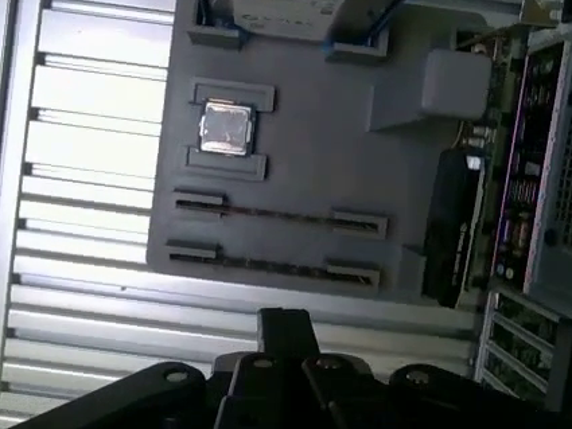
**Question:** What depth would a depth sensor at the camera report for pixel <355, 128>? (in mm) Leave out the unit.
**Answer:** 370

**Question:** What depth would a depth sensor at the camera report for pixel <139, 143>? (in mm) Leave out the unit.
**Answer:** 367

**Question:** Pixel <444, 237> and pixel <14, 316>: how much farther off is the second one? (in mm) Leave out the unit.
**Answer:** 49

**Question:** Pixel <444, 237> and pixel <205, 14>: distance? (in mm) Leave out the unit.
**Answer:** 200

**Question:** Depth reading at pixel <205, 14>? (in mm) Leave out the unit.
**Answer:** 323

